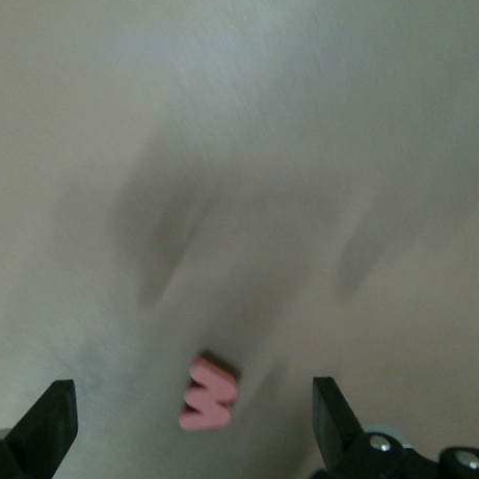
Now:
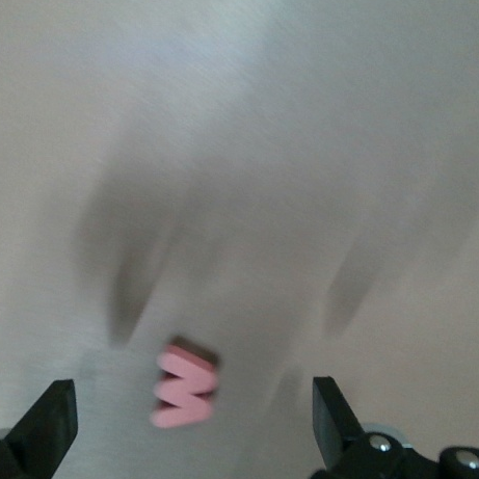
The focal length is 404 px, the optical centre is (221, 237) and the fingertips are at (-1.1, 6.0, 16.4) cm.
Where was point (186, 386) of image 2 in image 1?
[211, 396]
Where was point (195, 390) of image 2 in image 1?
[219, 399]
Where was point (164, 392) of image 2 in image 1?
[190, 398]
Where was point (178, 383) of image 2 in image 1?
[204, 393]
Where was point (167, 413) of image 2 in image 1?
[192, 417]
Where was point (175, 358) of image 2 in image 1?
[203, 371]
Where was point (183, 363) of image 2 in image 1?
[210, 376]
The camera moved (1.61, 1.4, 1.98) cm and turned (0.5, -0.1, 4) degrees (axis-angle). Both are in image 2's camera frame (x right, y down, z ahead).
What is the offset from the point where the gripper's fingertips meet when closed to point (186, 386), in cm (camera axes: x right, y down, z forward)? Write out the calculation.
In image 1: (211, 396)
Lens distortion: small
With the camera's turn undone = (211, 396) rotated by (-0.5, 0.1, -4) degrees = (223, 400)
Disparity in x = 223 − 186 = 37 px
Pixels from centre = 223 − 221 = 2 px
Depth = (focal length × move right − pixels from centre × move ahead) / disparity = (404 × 1.61 − 2 × 1.98) / 37 = (650.44 − 3.96) / 37 = 646.48 / 37 = 17.5 cm
Right of the camera = (x − centre x) × depth / focal length = (186 − 221) × 17.5 / 404 = -1.5 cm
Down from the camera = (y − centre y) × depth / focal length = (386 − 237) × 17.5 / 404 = 6.5 cm
From the fingertips = (right, down, depth) − fingertips = (-1.5, 6.5, 17.5) − (-1.1, 6.0, 16.4) = (-0.4, 0.5, 1.1) cm
Between the fingers? maybe
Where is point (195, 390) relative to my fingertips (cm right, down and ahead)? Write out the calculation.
In image 1: (219, 399)
Lens distortion: small
With the camera's turn undone = (219, 399) rotated by (-0.5, 0.1, -4) degrees = (231, 403)
Disparity in x = 231 − 195 = 36 px
Pixels from centre = 231 − 221 = 10 px
Depth = (focal length × move right − pixels from centre × move ahead) / disparity = (404 × 1.61 − 10 × 1.98) / 36 = (650.44 − 19.8) / 36 = 630.64 / 36 = 17.5 cm
Right of the camera = (x − centre x) × depth / focal length = (195 − 221) × 17.5 / 404 = -1.1 cm
Down from the camera = (y − centre y) × depth / focal length = (390 − 237) × 17.5 / 404 = 6.6 cm
From the fingertips = (right, down, depth) − fingertips = (-1.1, 6.6, 17.5) − (-1.1, 6.0, 16.4) = (0.0, 0.6, 1.1) cm
Between the fingers? maybe
